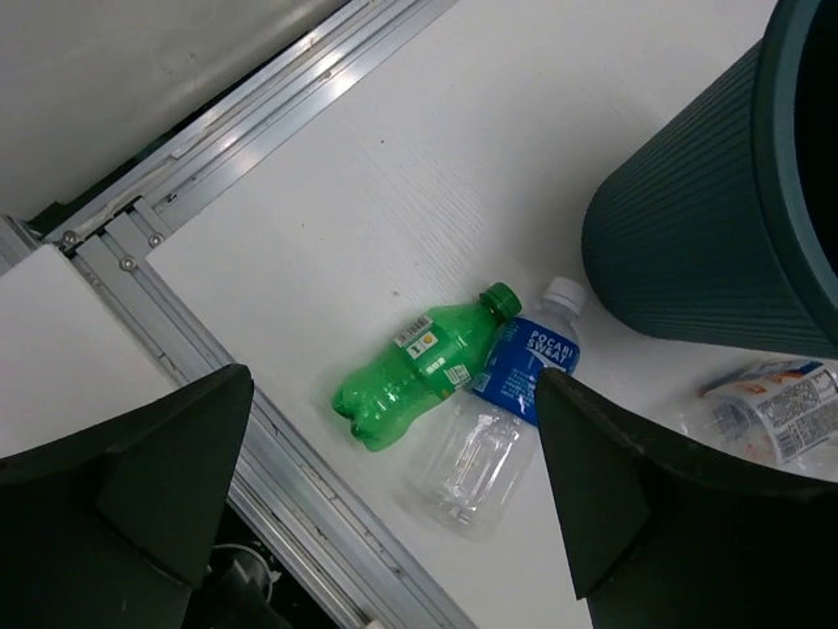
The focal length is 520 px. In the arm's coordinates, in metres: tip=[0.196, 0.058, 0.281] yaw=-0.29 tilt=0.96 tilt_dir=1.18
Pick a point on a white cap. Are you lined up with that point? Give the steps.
White cap: at (563, 291)
Spot straight below the gripper: (357, 360)
Gap right in the picture: about 0.158 m
Gap up in the picture: about 0.054 m
Picture right, in the arm's axes = (cos(yaw), sin(yaw)) = (cos(-0.29), sin(-0.29)) = (0.958, -0.286)
Picture up, in the arm's axes = (-sin(yaw), cos(yaw)) = (0.286, 0.958)
Move = gap right * picture right + gap up * picture up = 0.158 * (0.958, -0.286) + 0.054 * (0.286, 0.958) = (0.167, 0.007) m
Goal = tip + move = (0.196, 0.058) + (0.167, 0.007) = (0.363, 0.065) m
Length of the move = sqrt(0.167^2 + 0.007^2) = 0.167 m
Lined up (within 0.02 m)? 0.167 >= 0.02, so no
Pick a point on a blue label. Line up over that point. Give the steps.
Blue label: at (528, 347)
Spot straight below the gripper: (357, 360)
Gap right in the picture: about 0.123 m
Gap up in the picture: about 0.011 m
Picture right, in the arm's axes = (cos(yaw), sin(yaw)) = (cos(-0.29), sin(-0.29)) = (0.958, -0.286)
Picture up, in the arm's axes = (-sin(yaw), cos(yaw)) = (0.286, 0.958)
Move = gap right * picture right + gap up * picture up = 0.123 * (0.958, -0.286) + 0.011 * (0.286, 0.958) = (0.121, -0.025) m
Goal = tip + move = (0.196, 0.058) + (0.121, -0.025) = (0.317, 0.033) m
Length of the move = sqrt(0.121^2 + (-0.025)^2) = 0.124 m
Lined up to begin with (within 0.02 m)? 0.124 >= 0.02, so no
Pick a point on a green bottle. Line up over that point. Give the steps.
Green bottle: at (440, 350)
Spot straight below the gripper: (357, 360)
Gap right in the picture: about 0.057 m
Gap up in the picture: about 0.009 m
Picture right, in the arm's axes = (cos(yaw), sin(yaw)) = (cos(-0.29), sin(-0.29)) = (0.958, -0.286)
Picture up, in the arm's axes = (-sin(yaw), cos(yaw)) = (0.286, 0.958)
Move = gap right * picture right + gap up * picture up = 0.057 * (0.958, -0.286) + 0.009 * (0.286, 0.958) = (0.057, -0.008) m
Goal = tip + move = (0.196, 0.058) + (0.057, -0.008) = (0.253, 0.050) m
Length of the move = sqrt(0.057^2 + (-0.008)^2) = 0.058 m
Lined up to begin with (within 0.02 m)? 0.058 >= 0.02, so no
